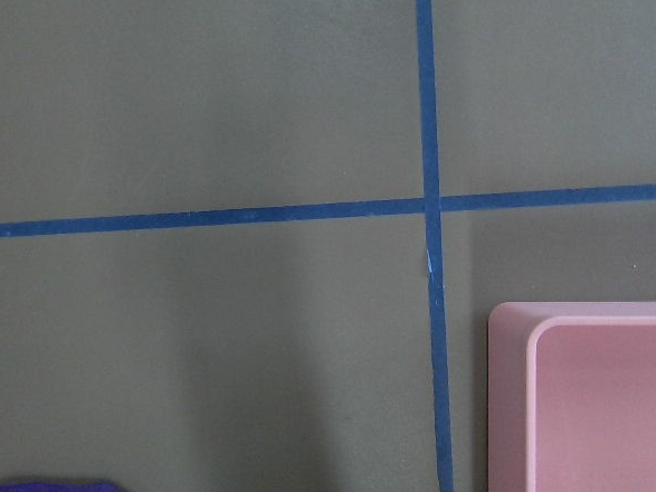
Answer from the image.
- the surface at column 539, row 24 z distance from camera: 13.0 inches
- true distance the surface at column 539, row 24 to the surface at column 564, row 26: 0.6 inches
- depth reading for the surface at column 20, row 215: 13.9 inches
- the surface at column 198, row 331 z distance from camera: 13.8 inches
